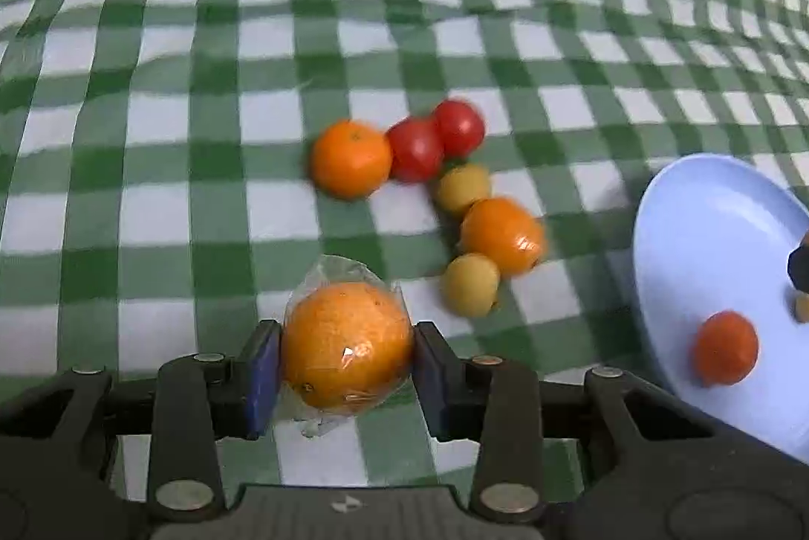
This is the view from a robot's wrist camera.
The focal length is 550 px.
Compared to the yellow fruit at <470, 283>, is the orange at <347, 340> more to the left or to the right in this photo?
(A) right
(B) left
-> (B)
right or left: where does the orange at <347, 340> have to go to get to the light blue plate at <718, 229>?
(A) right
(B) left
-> (A)
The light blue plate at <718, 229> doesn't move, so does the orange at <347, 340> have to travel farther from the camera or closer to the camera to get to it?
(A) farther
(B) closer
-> (A)
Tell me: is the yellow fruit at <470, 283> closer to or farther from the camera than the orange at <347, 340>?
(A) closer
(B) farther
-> (B)
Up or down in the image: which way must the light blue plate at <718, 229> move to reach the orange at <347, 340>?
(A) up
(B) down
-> (B)
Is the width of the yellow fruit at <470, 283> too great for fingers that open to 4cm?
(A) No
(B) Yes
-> (A)
